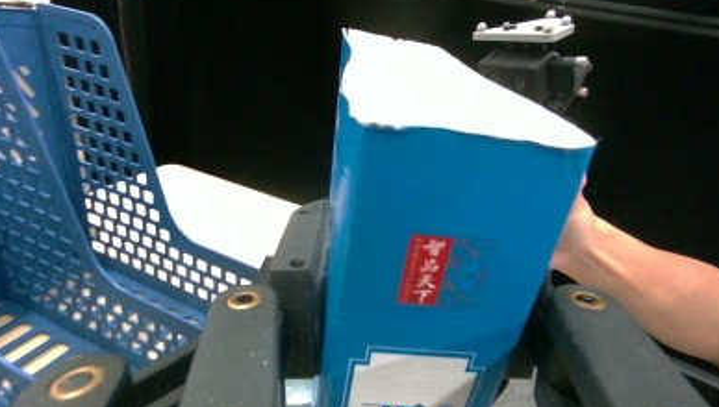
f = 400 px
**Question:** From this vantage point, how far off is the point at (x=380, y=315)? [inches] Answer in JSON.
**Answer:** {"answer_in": 2.7}

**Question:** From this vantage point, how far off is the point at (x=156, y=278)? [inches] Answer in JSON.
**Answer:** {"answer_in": 16.7}

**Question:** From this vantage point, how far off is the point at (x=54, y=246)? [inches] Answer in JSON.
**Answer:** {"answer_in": 12.8}

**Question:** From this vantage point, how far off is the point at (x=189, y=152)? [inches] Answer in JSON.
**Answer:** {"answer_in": 63.3}

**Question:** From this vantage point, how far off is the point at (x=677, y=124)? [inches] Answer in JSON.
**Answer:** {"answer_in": 40.5}

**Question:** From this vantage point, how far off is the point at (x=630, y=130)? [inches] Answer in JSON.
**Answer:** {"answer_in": 42.1}

